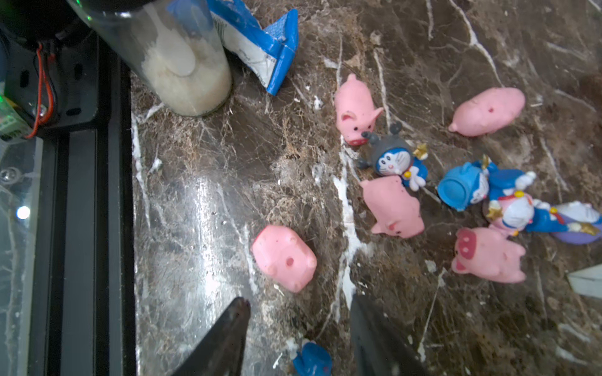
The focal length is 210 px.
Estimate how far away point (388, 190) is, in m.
0.147
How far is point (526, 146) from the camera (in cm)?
19.2
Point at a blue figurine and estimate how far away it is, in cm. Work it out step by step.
Pixel: (313, 362)
Opposite edges: (292, 357), (330, 357)
Span in the image = 330 - 292 = 38 px
Physical span ≈ 2.5 cm
Distance = focal length · physical span / span in the image = 210 · 2.5 / 38 = 13.8 cm
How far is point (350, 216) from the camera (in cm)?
16.9
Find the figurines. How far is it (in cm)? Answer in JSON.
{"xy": [393, 160], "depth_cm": 15.2}
